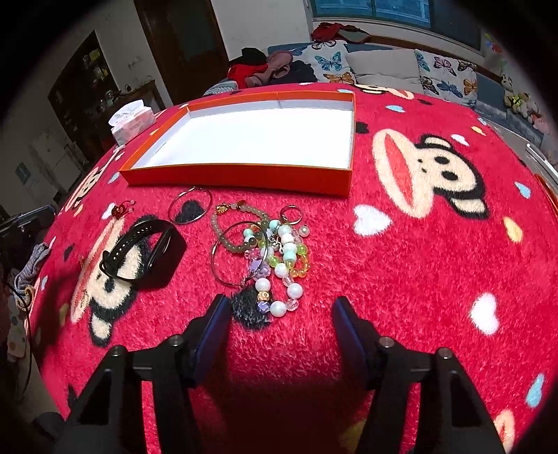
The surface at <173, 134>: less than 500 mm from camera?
yes
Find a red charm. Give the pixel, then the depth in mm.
<120, 210>, 216 mm
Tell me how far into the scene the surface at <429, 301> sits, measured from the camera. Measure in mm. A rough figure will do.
approx. 110 mm
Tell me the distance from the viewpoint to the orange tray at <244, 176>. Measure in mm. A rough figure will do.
approx. 184 mm
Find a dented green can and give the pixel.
dented green can not visible
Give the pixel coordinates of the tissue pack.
<132, 121>
